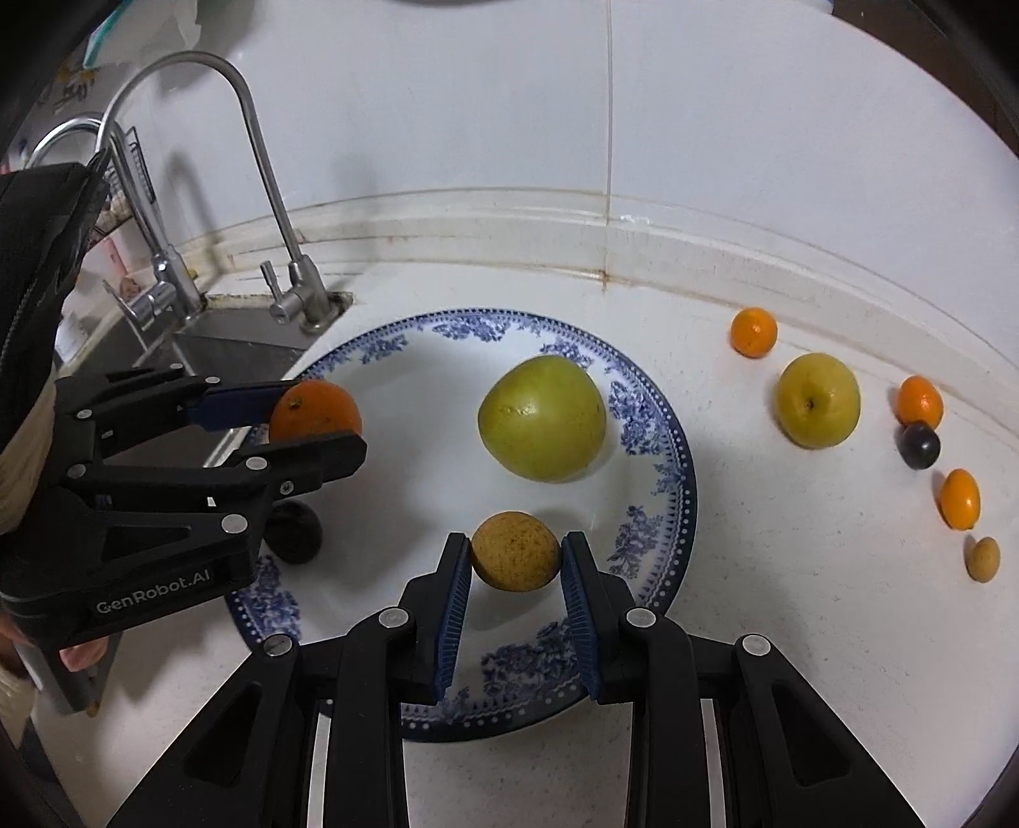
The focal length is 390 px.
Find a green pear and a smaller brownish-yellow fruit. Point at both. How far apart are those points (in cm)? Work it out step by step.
Green pear: pixel (542, 415), depth ≈ 13.4 cm
Smaller brownish-yellow fruit: pixel (514, 547), depth ≈ 10.8 cm
Offset in the image plane ≈ 4.0 cm
Depth offset = 13.4 - 10.8 = 2.6 cm
Total distance = sqrt(offset in the image plane^2 + depth offset^2) = sqrt(4.0^2 + 2.6^2) = 4.8 cm
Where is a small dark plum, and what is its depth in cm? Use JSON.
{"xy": [292, 535], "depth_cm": 13.3}
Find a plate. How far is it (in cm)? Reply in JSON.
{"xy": [419, 378], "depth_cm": 20.7}
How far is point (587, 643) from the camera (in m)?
0.07
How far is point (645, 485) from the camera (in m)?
0.15
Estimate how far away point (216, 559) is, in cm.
6.6
